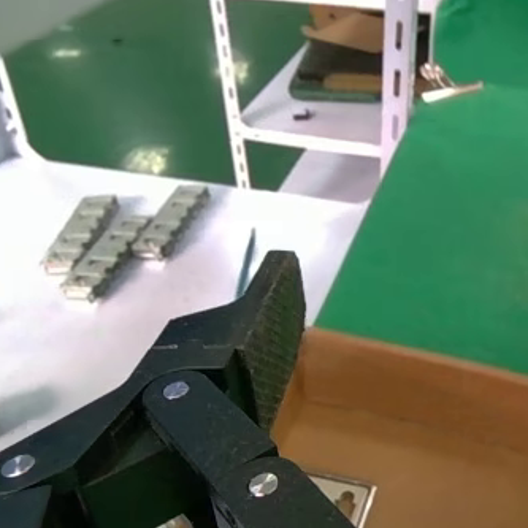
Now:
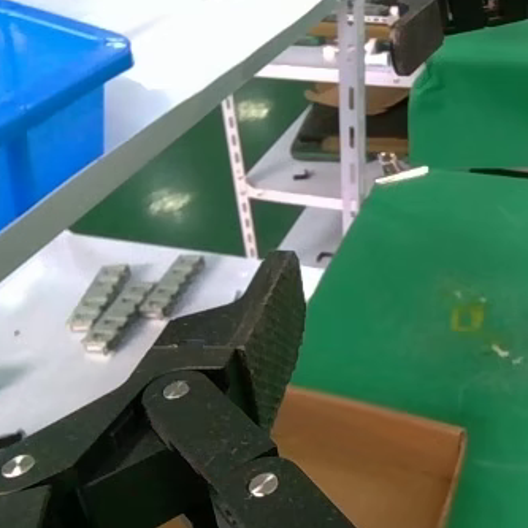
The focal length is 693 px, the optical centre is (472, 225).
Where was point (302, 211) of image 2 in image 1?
[301, 154]
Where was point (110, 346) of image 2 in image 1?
[96, 292]
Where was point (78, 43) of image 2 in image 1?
out of view
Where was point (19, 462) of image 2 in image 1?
on the gripper
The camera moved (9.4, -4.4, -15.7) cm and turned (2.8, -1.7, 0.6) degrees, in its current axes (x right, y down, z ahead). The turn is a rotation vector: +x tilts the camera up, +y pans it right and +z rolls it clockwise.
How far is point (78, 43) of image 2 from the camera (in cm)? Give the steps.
In image 1: out of view, so can't triangulate
Depth ≈ 35.2 cm
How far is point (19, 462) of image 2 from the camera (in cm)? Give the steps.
In image 1: it moves with the camera, so can't triangulate
Depth ≈ 9.4 cm
